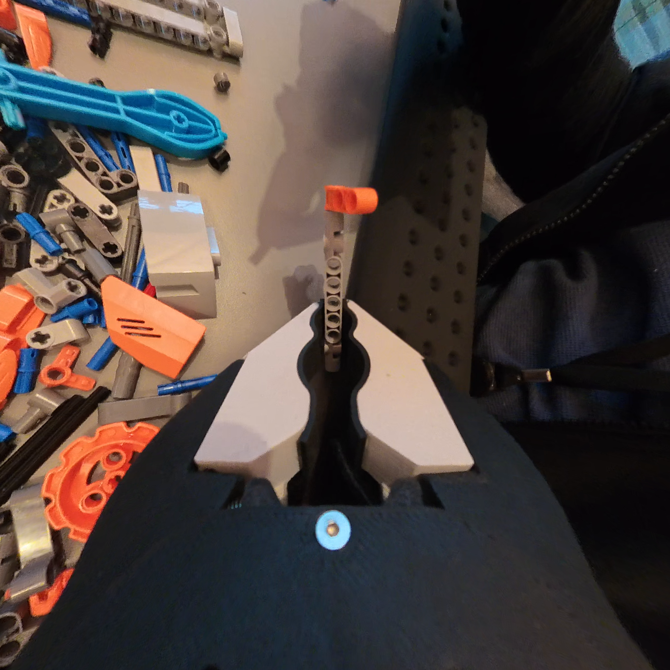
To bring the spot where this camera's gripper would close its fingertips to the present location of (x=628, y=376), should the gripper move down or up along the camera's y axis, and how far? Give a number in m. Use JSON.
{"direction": "down", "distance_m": 0.038}

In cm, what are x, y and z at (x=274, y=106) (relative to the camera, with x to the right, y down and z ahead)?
(-3.5, -13.2, 16.2)

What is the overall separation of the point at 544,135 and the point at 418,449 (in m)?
0.302

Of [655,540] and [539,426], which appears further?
[539,426]

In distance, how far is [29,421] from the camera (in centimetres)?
9.6

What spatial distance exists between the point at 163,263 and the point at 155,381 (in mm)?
50

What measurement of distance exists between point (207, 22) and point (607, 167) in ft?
0.843

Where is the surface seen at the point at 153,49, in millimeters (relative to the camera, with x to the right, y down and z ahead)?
(-87, -137, 134)

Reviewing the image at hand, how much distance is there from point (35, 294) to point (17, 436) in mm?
50

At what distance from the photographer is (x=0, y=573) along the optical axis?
0.088m

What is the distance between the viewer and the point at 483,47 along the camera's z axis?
0.659 ft

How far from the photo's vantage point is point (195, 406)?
0.256ft

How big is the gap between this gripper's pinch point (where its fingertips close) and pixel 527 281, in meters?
0.164

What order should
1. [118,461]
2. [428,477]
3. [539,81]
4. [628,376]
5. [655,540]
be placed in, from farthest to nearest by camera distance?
[539,81]
[628,376]
[655,540]
[118,461]
[428,477]

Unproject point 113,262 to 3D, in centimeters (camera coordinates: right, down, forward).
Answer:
(-9.3, -3.0, 11.7)

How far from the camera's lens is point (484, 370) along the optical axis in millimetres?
201

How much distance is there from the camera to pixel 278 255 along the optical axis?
0.153 meters

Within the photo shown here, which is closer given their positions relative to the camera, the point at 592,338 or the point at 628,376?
the point at 628,376

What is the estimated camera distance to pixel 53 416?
0.329 feet

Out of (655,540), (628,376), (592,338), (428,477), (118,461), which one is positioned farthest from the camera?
(592,338)

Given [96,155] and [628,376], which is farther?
[628,376]

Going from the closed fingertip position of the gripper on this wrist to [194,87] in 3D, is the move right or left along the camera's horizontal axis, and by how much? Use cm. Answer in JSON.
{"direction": "left", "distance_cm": 7.1}

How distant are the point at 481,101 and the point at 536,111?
43 mm

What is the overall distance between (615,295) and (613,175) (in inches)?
3.10

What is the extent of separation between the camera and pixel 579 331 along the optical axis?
0.183 m

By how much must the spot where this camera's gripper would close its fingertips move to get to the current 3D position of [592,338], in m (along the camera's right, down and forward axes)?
(0.164, 0.018, 0.027)

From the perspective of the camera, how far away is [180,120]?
0.421 feet
